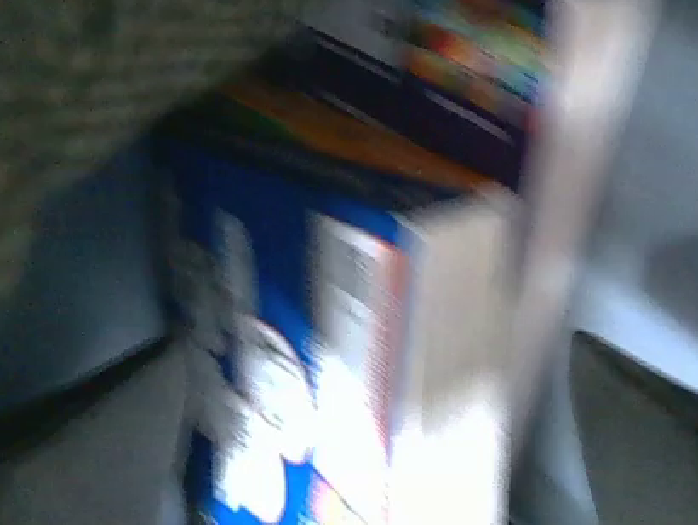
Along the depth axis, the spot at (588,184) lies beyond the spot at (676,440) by seven centimetres.
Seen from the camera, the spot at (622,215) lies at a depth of sixteen centimetres.
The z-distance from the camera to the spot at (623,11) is fourteen centimetres.
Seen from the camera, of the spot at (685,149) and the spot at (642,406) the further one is the spot at (685,149).
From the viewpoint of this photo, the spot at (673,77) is fourteen centimetres away.
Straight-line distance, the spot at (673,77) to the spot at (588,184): three centimetres.
